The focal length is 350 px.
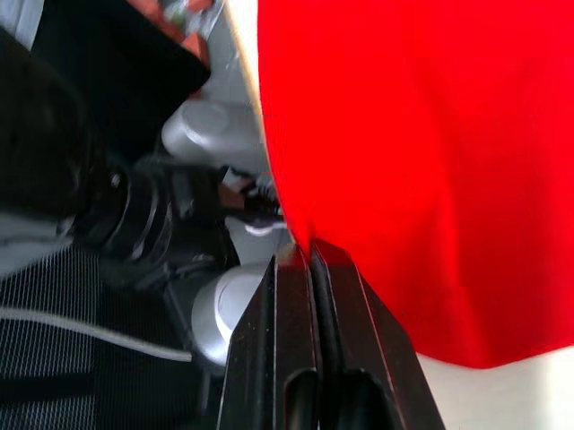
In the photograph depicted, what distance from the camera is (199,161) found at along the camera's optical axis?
1.437ft

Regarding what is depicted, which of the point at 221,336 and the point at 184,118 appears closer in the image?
the point at 221,336

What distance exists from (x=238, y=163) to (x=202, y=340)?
24.0cm

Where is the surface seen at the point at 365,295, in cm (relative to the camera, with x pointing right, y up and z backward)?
(1.5, -1.6, -6.8)

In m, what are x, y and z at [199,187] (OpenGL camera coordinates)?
(-0.080, 0.023, -0.322)

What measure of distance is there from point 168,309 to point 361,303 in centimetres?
28.5

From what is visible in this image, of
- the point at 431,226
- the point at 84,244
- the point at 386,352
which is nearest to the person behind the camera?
the point at 386,352

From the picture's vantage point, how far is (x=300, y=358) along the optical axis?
0.058 metres

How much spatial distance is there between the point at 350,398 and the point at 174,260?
10.28 inches

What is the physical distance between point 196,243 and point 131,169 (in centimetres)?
8.2

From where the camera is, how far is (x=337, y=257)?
3.05 inches

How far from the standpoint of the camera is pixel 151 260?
28.9cm

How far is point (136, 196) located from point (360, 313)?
0.791 feet

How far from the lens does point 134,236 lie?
0.270 m

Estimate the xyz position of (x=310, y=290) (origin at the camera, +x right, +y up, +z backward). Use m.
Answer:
(0.005, -0.016, -0.071)

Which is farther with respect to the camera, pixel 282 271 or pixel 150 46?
pixel 150 46

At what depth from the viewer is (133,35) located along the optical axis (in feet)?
2.675

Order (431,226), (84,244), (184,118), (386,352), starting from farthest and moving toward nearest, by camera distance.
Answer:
(184,118) > (84,244) > (431,226) > (386,352)

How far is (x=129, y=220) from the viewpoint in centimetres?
26.0

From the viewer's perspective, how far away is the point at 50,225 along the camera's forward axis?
193 mm

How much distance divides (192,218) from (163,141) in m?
0.168

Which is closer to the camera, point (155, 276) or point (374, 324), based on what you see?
point (374, 324)

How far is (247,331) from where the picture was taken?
0.063 meters
